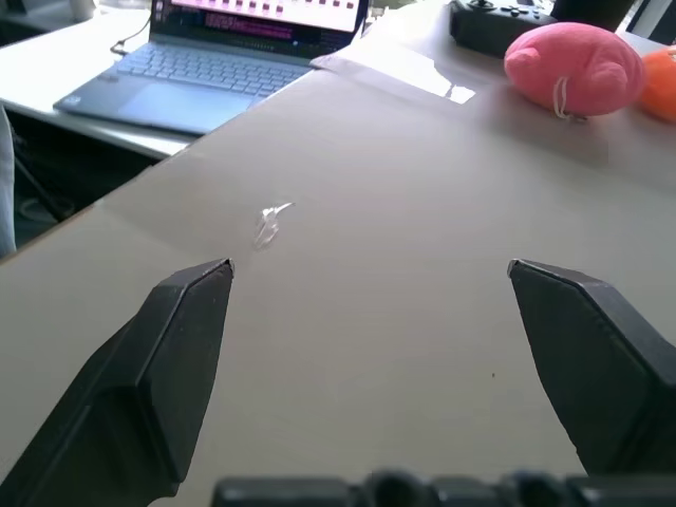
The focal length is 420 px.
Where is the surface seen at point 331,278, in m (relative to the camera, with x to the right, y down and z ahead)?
(-0.003, 0.010, 0.171)

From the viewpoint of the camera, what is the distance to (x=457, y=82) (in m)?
0.328

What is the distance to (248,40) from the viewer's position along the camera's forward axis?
1.788 ft

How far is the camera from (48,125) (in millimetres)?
409

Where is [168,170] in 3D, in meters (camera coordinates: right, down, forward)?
(-0.086, -0.043, 0.209)

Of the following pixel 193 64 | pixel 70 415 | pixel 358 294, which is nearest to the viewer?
pixel 70 415

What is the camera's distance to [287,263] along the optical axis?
0.572 ft

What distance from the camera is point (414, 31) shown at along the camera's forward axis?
16.20 inches

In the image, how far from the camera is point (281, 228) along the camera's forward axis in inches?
7.42

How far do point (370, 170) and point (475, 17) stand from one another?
24.2 cm

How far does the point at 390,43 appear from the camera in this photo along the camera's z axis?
0.378m

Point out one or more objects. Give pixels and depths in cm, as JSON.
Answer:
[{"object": "pink plush toy", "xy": [576, 66], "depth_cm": 28.1}, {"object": "laptop", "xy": [227, 63], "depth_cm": 50.8}]

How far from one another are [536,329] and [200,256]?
0.129 m

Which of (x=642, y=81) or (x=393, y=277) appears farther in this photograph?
(x=642, y=81)

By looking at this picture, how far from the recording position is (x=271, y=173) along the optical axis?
0.706 feet

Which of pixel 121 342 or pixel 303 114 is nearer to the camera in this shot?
pixel 121 342

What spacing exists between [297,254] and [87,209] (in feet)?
0.316

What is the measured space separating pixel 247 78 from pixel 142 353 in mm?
485
